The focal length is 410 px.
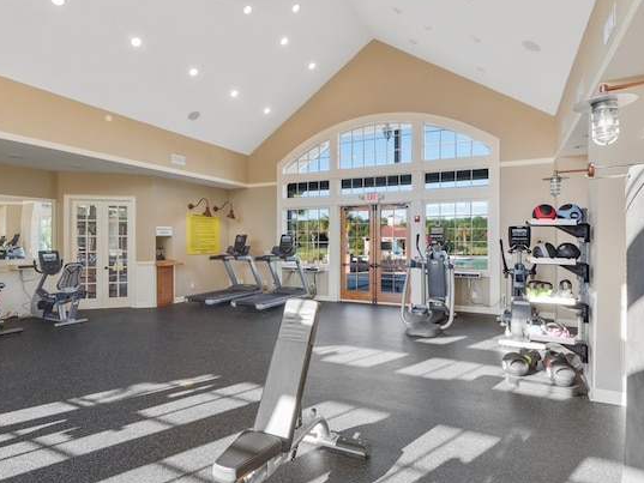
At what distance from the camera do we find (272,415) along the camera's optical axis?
230 cm

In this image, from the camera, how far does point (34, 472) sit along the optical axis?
8.05ft

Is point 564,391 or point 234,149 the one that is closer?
point 564,391

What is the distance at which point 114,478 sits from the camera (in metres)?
2.39

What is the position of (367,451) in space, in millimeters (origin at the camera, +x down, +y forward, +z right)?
(1377, 2631, 298)

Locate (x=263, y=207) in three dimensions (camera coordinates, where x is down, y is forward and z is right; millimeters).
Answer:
(-839, 10341, -1486)

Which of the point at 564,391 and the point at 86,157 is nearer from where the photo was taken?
the point at 564,391

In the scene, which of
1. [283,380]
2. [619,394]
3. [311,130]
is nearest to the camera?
[283,380]

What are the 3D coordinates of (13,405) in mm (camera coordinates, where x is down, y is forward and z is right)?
(1428, 3483, -2675)

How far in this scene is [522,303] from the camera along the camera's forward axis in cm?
436

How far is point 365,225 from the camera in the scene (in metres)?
9.23

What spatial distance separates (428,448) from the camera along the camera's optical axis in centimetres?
274

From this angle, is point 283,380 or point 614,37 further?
point 614,37

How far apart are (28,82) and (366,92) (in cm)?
621

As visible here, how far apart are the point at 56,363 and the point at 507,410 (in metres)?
4.83

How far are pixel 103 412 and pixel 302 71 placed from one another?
749 centimetres

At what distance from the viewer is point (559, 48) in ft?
16.4

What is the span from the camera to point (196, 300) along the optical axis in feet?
29.5

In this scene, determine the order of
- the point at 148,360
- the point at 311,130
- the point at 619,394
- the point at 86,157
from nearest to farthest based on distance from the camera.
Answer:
the point at 619,394 → the point at 148,360 → the point at 86,157 → the point at 311,130

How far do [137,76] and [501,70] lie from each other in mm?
5827

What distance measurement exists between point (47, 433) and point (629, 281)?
3.75 metres

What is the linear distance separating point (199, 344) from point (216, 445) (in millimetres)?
2957

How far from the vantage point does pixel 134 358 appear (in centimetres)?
490
